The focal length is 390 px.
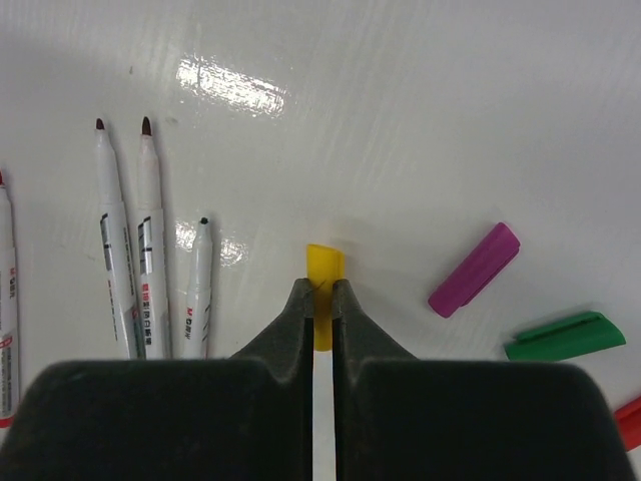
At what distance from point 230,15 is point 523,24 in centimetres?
10.1

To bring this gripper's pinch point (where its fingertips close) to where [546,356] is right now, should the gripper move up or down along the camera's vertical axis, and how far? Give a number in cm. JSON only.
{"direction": "down", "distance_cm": 2.8}

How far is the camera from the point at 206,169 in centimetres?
15.7

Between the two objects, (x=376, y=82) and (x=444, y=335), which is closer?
(x=376, y=82)

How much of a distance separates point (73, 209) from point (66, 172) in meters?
0.02

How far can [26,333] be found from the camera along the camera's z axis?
19.0 centimetres

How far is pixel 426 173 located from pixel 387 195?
0.66 inches

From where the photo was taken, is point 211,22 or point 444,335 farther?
point 444,335

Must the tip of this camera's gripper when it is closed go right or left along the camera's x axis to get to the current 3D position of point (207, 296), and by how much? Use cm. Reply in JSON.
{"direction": "left", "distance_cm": 5.0}

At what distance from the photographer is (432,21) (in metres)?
0.13

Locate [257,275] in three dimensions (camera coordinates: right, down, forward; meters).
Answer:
(-0.029, 0.012, 0.167)

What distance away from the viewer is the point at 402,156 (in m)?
0.15

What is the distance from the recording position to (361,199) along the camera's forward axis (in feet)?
0.50

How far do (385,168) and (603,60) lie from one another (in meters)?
0.08

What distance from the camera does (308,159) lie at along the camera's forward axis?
0.497ft

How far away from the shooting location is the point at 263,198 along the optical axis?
15.8 cm

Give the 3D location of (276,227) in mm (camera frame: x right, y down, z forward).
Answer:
(-20, -7, 160)

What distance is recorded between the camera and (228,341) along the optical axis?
17.8cm

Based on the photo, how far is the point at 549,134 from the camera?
139mm

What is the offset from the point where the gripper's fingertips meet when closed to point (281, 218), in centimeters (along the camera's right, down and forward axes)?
(-1.7, -2.7, 1.0)

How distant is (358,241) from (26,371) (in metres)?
0.18

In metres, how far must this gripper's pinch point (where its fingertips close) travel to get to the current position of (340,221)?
0.03

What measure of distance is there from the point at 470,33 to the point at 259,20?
74 mm

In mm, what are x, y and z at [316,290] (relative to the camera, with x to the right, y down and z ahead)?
(-4, 16, 146)
